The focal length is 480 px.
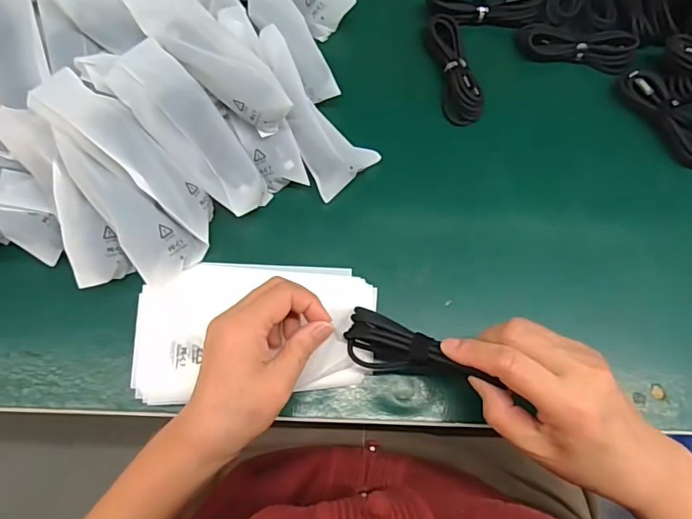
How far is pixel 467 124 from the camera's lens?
44.5 centimetres

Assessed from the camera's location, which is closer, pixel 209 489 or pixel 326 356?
pixel 326 356

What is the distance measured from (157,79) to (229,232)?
131 mm

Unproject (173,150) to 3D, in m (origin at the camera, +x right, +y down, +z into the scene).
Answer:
(-0.140, -0.089, 0.388)

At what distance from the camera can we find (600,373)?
0.28m

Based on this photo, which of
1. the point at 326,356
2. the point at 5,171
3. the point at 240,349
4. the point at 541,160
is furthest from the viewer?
the point at 541,160

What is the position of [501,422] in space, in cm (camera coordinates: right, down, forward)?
(9.5, 9.9, 29.9)

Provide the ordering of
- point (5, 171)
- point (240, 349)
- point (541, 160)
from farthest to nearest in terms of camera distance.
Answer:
1. point (541, 160)
2. point (5, 171)
3. point (240, 349)

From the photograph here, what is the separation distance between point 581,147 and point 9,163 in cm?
49.1

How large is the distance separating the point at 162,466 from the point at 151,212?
18.2 centimetres

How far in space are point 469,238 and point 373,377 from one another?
15.0 cm

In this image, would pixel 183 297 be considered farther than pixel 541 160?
No

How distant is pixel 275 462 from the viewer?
1.254ft

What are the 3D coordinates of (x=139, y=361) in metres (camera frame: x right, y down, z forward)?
(-0.152, 0.075, 0.357)

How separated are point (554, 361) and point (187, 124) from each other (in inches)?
12.47

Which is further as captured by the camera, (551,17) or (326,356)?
(551,17)

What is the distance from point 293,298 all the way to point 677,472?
25.1cm

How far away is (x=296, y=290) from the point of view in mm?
326

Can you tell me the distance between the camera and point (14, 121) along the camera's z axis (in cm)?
34.9

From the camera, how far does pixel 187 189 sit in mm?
383

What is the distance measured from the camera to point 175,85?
0.37 metres

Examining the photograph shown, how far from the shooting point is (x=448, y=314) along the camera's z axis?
0.39 meters

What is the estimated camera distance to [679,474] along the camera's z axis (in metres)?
0.28
